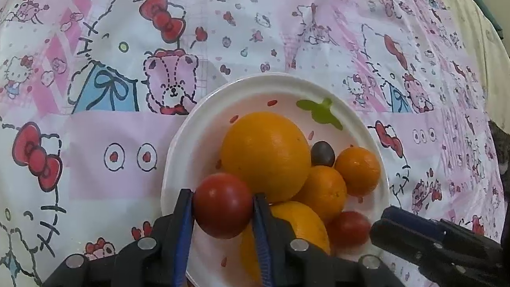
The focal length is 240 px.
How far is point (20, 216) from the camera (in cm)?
10.4
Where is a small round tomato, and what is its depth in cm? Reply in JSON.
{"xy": [350, 228], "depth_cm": 15.9}
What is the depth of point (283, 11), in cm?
22.3
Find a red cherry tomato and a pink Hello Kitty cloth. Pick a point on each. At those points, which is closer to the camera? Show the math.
Red cherry tomato: pixel (223, 200), depth ≈ 10.4 cm
Pink Hello Kitty cloth: pixel (105, 7), depth ≈ 18.7 cm
Depths: 10.4 < 18.7
Answer: red cherry tomato
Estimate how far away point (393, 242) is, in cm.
11.1
